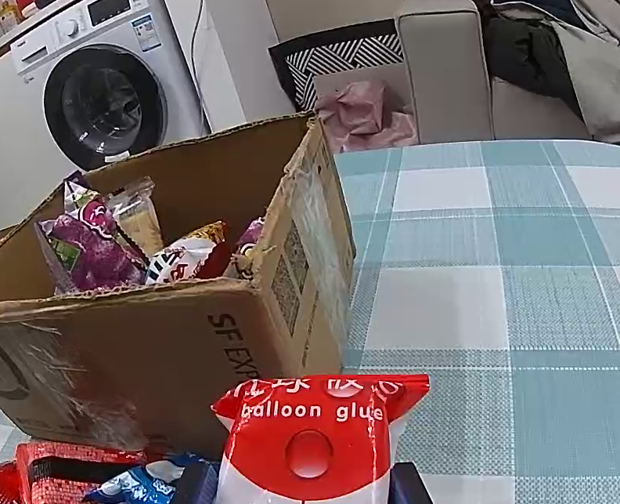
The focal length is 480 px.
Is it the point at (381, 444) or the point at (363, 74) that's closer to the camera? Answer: The point at (381, 444).
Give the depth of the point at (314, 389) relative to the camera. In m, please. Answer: 0.120 metres.
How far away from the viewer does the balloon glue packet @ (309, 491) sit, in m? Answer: 0.100 metres.
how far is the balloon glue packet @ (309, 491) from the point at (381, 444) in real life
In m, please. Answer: 0.021 metres.
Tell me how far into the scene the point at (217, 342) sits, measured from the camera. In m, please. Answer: 0.156 metres.
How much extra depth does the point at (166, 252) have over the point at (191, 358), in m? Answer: 0.083 metres.
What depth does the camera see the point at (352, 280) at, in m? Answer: 0.311 metres.
